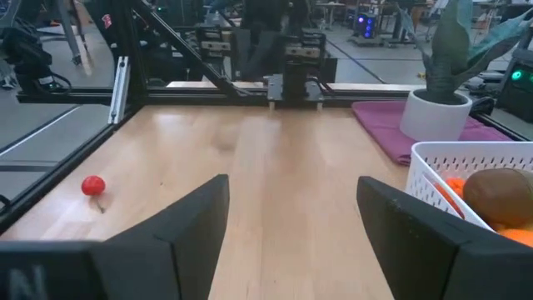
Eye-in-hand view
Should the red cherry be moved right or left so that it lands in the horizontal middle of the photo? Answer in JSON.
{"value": "right"}
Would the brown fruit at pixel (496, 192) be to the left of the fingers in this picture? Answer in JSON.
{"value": false}
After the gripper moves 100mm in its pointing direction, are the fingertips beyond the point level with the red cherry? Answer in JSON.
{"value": false}
